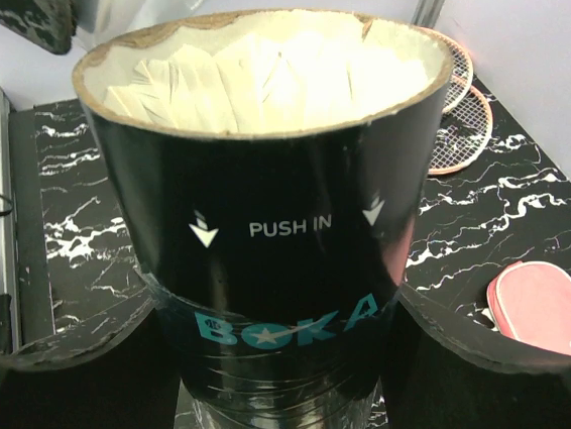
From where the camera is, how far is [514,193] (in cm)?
55.3

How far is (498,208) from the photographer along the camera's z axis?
0.536 m

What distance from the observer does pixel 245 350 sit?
0.074 meters

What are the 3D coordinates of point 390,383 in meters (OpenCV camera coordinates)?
(0.031, 0.049, 0.112)

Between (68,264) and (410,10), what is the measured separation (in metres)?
0.702

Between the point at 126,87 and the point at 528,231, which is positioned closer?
the point at 126,87

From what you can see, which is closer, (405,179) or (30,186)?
(405,179)

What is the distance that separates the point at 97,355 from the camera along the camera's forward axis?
0.227 ft

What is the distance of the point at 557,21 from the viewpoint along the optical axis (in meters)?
0.532

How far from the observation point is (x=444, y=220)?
0.518m

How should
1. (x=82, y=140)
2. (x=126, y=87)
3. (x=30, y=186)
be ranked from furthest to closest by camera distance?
(x=82, y=140), (x=30, y=186), (x=126, y=87)

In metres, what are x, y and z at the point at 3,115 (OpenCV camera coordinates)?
(-0.402, -0.141, 0.563)

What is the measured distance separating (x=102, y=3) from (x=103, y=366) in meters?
0.065

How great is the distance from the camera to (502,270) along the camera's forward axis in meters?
0.484

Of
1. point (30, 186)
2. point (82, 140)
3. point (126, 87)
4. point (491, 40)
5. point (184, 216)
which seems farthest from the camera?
point (491, 40)

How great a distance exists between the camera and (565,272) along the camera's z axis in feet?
1.611

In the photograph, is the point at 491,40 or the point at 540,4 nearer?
the point at 540,4

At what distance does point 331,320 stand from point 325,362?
0.013 metres

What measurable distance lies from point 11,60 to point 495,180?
0.708 metres

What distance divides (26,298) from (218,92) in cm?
44.6

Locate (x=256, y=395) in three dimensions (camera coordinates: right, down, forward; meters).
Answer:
(-0.006, 0.039, 0.084)

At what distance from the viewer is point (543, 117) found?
58.8cm

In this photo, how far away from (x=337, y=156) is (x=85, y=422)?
60 mm
